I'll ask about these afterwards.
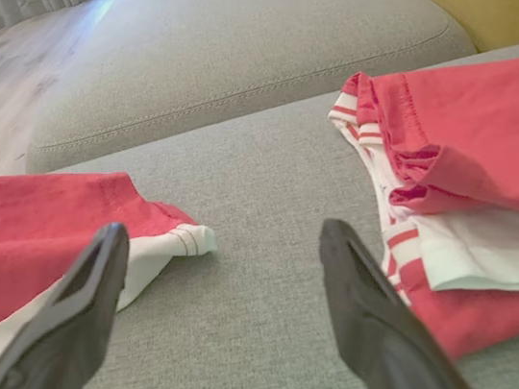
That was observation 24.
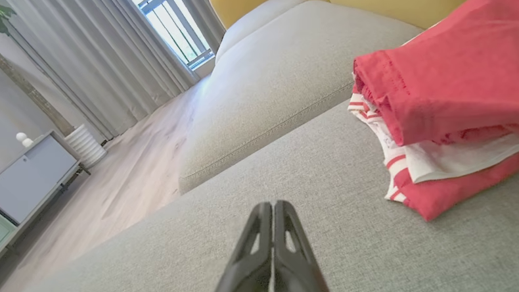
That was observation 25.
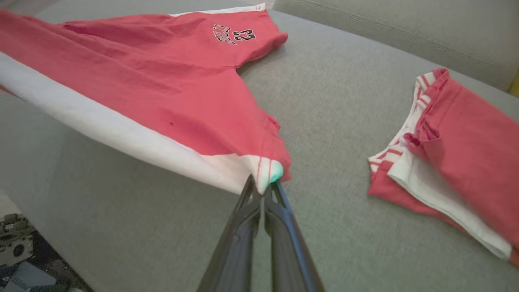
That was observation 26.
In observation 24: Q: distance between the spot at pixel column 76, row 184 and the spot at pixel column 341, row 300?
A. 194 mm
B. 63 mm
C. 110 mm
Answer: A
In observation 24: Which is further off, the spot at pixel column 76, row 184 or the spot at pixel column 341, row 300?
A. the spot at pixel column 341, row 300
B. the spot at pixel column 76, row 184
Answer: B
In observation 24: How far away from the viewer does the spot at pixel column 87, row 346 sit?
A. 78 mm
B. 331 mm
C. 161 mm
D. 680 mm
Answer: A
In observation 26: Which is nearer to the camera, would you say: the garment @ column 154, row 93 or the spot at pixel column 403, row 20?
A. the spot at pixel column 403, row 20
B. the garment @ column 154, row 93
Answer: B
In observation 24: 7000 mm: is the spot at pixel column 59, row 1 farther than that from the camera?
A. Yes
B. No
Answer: B
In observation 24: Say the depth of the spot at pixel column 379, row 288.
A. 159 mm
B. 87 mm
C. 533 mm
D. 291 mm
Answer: B
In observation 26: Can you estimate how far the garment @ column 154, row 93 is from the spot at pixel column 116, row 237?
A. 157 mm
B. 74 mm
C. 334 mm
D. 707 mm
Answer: A
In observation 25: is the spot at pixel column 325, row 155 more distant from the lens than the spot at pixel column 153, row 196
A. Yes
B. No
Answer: B
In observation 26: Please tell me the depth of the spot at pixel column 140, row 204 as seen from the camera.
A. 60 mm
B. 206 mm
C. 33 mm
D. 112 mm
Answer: B
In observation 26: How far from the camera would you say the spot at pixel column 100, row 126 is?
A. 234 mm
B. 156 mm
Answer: B
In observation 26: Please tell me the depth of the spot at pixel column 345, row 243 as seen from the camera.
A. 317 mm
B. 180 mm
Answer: B
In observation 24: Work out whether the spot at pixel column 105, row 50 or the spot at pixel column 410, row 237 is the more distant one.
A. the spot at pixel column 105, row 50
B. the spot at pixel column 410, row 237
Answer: A
